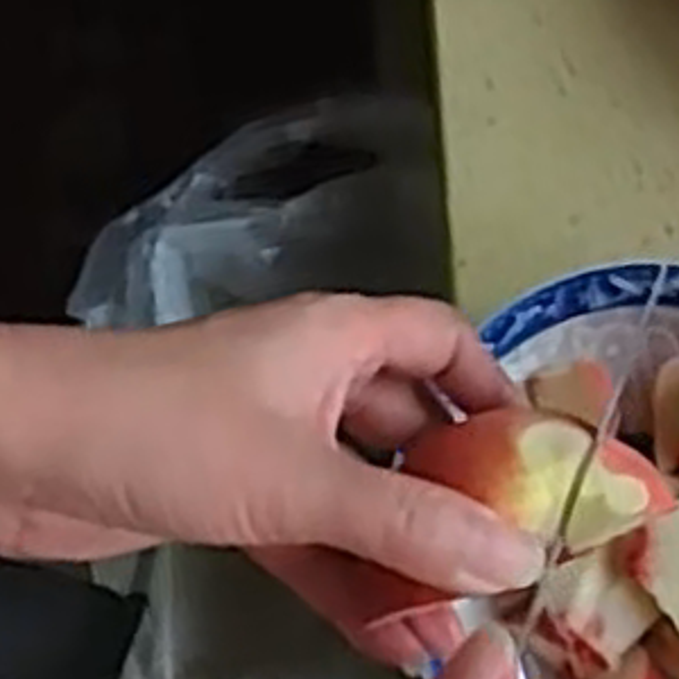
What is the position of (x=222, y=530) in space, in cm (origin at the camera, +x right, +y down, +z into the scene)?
(-2.5, 4.2, 35.0)

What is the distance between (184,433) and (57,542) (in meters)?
0.045

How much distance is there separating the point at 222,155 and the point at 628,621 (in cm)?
27.4

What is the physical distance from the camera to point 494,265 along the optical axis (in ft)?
1.828

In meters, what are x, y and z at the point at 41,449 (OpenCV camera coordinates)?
(-0.064, 0.023, 0.346)

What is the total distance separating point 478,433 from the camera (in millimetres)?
377

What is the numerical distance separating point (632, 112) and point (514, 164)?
49 mm

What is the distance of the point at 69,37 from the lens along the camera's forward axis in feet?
4.720

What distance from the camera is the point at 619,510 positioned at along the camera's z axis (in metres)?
0.362

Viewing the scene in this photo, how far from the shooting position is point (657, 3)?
0.573 m

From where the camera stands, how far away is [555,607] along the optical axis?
0.486 meters

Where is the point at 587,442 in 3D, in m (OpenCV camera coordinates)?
(0.060, 0.025, 0.373)

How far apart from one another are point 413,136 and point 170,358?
0.296 meters

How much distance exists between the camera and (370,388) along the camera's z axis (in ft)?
1.341

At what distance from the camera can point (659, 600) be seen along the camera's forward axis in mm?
478

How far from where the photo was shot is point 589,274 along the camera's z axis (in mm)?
499
